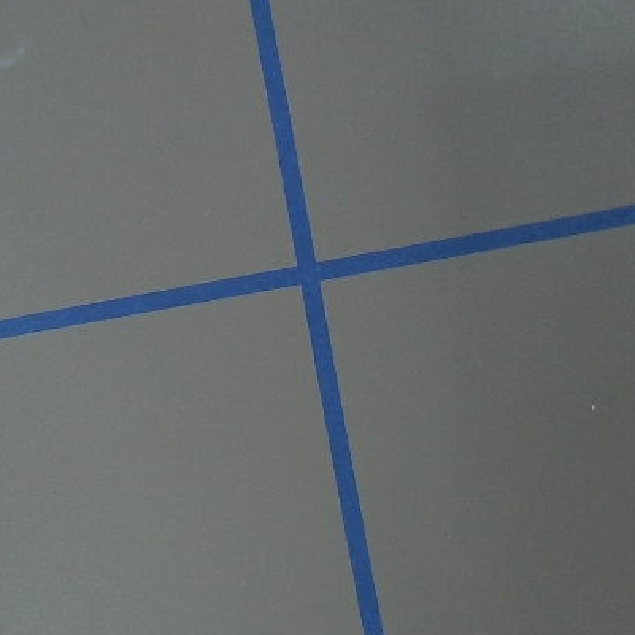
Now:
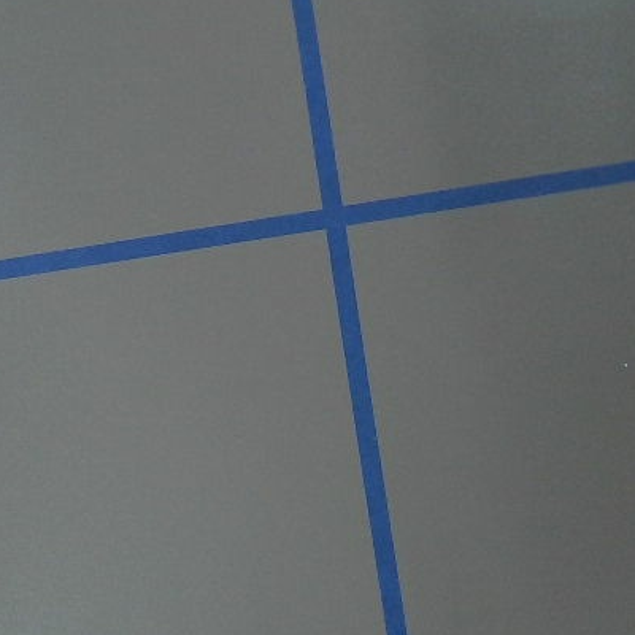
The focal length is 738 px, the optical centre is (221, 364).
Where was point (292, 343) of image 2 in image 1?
[272, 393]
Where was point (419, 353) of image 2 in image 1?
[393, 399]
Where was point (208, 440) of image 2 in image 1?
[195, 488]
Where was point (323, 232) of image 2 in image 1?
[298, 287]
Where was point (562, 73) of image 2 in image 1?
[519, 132]
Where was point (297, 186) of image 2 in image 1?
[272, 246]
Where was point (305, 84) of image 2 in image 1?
[277, 149]
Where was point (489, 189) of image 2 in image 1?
[454, 243]
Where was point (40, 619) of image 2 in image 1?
out of view
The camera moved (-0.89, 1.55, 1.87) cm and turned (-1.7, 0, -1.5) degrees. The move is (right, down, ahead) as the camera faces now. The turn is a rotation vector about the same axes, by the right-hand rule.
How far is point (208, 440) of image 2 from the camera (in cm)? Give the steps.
Same point in image 1: (195, 488)
Lens distortion: small
Without the rotation = (195, 488) rotated by (1.7, 0, 1.5) degrees = (192, 465)
Shift in y = 465 − 440 = 25 px
Pixels from centre = 465 − 364 = 101 px
Depth = (focal length × move down − pixels from centre × move ahead) ÷ shift = (738 × 1.55 − 101 × 1.87) ÷ 25 = (1143.9 − 188.87) ÷ 25 = 955.03 ÷ 25 = 38.2 cm
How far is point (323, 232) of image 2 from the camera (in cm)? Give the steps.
Same point in image 1: (298, 287)
Lens distortion: small
Without the rotation = (298, 287) rotated by (1.7, 0, 1.5) degrees = (301, 267)
Shift in y = 267 − 232 = 35 px
Pixels from centre = 267 − 364 = -97 px
Depth = (focal length × move down − pixels from centre × move ahead) ÷ shift = (738 × 1.55 − (-97) × 1.87) ÷ 35 = (1143.9 − (-181.39)) ÷ 35 = 1325.29 ÷ 35 = 37.9 cm
